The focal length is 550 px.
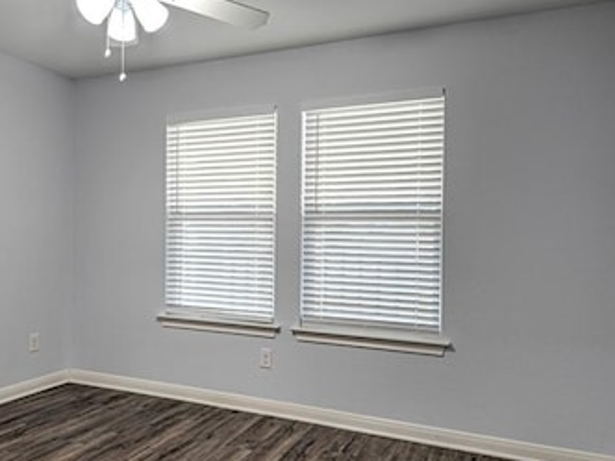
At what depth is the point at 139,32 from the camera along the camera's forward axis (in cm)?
331

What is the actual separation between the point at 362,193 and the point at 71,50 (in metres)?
2.22

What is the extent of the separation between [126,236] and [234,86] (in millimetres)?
1445

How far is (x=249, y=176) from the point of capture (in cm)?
387

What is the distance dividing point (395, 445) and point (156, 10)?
269 centimetres

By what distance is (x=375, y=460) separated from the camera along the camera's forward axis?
307 centimetres

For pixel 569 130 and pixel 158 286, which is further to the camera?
pixel 158 286

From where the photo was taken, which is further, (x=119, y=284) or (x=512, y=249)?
(x=119, y=284)

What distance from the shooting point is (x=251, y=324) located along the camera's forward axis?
3795 millimetres

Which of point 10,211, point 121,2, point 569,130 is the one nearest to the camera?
point 121,2

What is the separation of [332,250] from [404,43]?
4.46 ft

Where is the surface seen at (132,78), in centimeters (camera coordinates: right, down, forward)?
(-138, -119, 419)

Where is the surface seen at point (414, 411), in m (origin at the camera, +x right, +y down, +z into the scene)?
(0.63, 1.11, 3.40)

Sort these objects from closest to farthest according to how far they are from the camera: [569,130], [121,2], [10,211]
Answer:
[121,2] → [569,130] → [10,211]

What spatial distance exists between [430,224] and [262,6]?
1597mm

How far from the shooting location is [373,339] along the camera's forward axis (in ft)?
11.4

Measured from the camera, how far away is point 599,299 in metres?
3.08

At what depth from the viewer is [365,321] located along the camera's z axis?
353 centimetres

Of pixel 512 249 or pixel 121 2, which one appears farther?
pixel 512 249

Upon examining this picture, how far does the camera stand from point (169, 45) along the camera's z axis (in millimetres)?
3577

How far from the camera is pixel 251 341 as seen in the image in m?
3.81

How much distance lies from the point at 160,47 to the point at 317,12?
45.1 inches

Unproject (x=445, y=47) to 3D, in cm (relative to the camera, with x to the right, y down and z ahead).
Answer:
(80, -108, 338)
